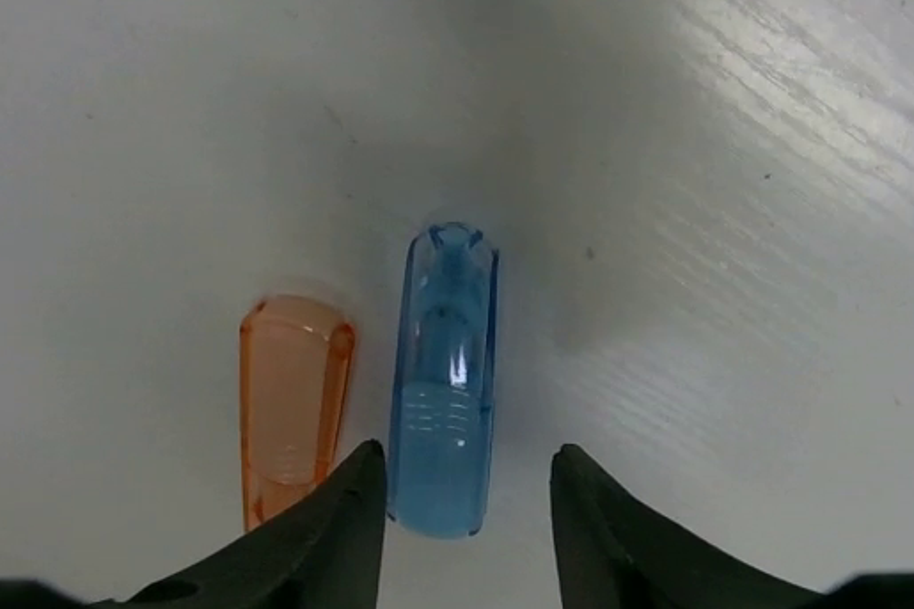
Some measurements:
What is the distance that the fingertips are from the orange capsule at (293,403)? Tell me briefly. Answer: Distance from the claw tips to the orange capsule at (293,403) is estimated at 5.3 cm.
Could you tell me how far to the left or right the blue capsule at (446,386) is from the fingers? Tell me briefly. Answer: Measured left/right from the fingertips, the blue capsule at (446,386) sits 0.5 cm left.
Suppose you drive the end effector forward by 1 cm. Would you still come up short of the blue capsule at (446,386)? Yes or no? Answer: Yes
